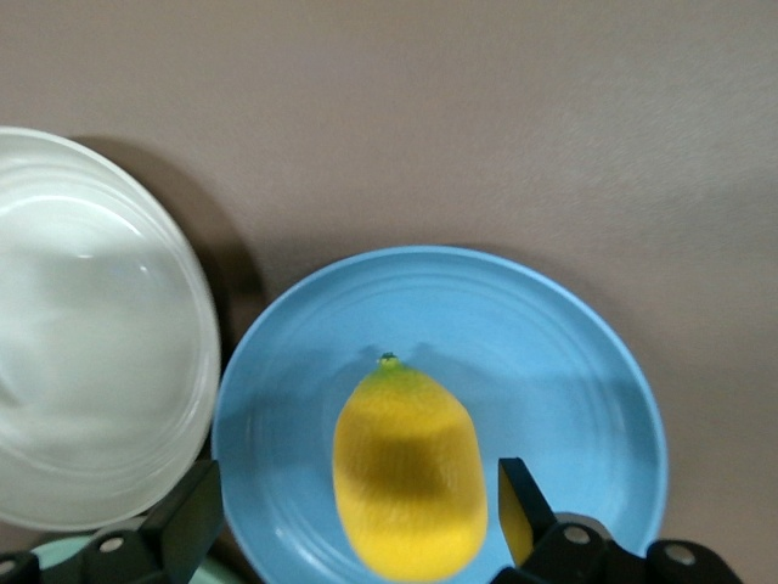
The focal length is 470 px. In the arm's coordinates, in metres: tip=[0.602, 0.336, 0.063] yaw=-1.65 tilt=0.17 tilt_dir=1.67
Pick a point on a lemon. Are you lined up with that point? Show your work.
Lemon: at (411, 475)
Going straight down, the gripper lands at: (365, 455)
Offset right in the picture ~ 0.016 m
Offset up in the picture ~ -0.005 m
Picture right, in the arm's axes = (cos(yaw), sin(yaw)) = (cos(-1.65), sin(-1.65)) = (-0.079, -0.997)
Picture up, in the arm's axes = (-sin(yaw), cos(yaw)) = (0.997, -0.079)
Move = offset right * picture right + offset up * picture up = 0.016 * (-0.079, -0.997) + (-0.005) * (0.997, -0.079) = (-0.006, -0.016) m
Goal = tip + move = (0.602, 0.336) + (-0.006, -0.016) = (0.596, 0.320) m
Distance to move = sqrt((-0.006)**2 + (-0.016)**2) = 0.017 m
Lined up (within 0.02 m)? 0.017 < 0.02, so yes
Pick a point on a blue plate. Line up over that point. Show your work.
Blue plate: at (584, 365)
Going straight down, the gripper lands at: (365, 455)
Offset right in the picture ~ 0.086 m
Offset up in the picture ~ 0.022 m
Picture right, in the arm's axes = (cos(yaw), sin(yaw)) = (cos(-1.65), sin(-1.65)) = (-0.079, -0.997)
Picture up, in the arm's axes = (-sin(yaw), cos(yaw)) = (0.997, -0.079)
Move = offset right * picture right + offset up * picture up = 0.086 * (-0.079, -0.997) + 0.022 * (0.997, -0.079) = (0.015, -0.087) m
Goal = tip + move = (0.602, 0.336) + (0.015, -0.087) = (0.617, 0.249) m
Distance to move = sqrt(0.015**2 + (-0.087)**2) = 0.088 m
Lined up before the move (within 0.02 m)? 0.088 >= 0.02, so no
